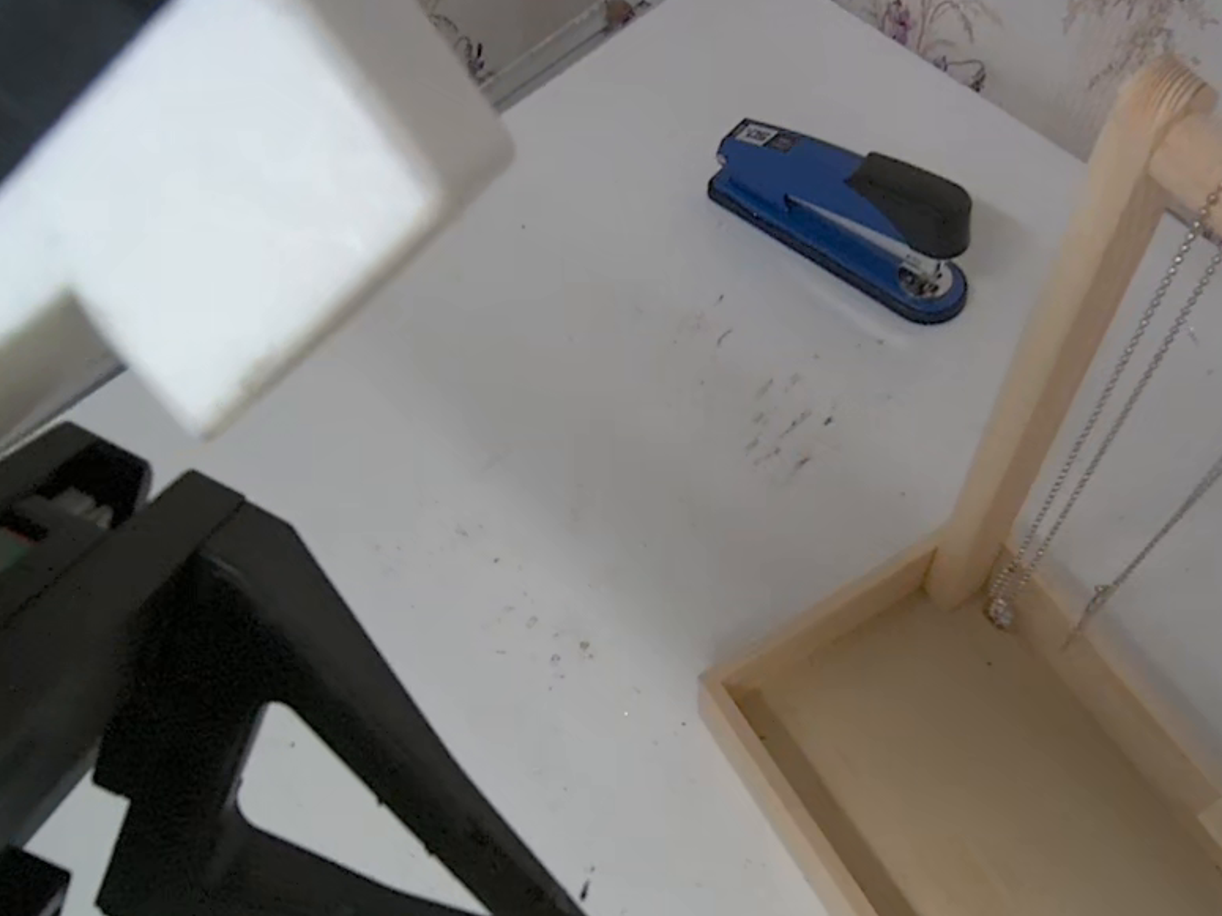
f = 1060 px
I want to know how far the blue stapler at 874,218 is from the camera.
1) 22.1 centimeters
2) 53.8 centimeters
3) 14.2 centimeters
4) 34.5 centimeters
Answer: 2) 53.8 centimeters
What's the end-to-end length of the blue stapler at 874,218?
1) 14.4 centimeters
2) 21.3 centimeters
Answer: 1) 14.4 centimeters
